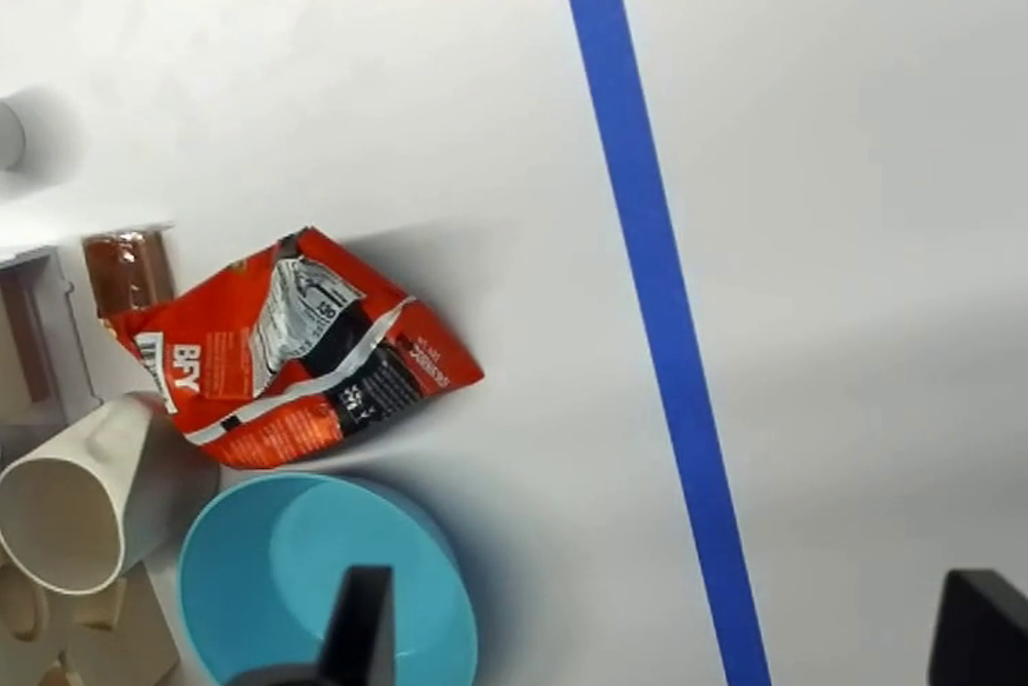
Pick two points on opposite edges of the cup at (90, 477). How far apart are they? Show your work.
Physical size ≈ 7.6 cm
Opposite edges: (60, 432), (144, 557)
Apparent size = √((144 − 60)² + (557 − 432)²) = 151 px
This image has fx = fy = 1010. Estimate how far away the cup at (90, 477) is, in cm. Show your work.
Distance from the camera = focal length × physical size / apparent size = 1010 × 7.6 / 151 = 50.8 cm
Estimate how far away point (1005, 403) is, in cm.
47.1
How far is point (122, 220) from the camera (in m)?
0.560
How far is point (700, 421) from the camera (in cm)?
51.6
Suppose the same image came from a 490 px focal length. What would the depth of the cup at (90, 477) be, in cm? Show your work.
Distance from the camera = focal length × physical size / apparent size = 490 × 7.6 / 151 = 24.7 cm
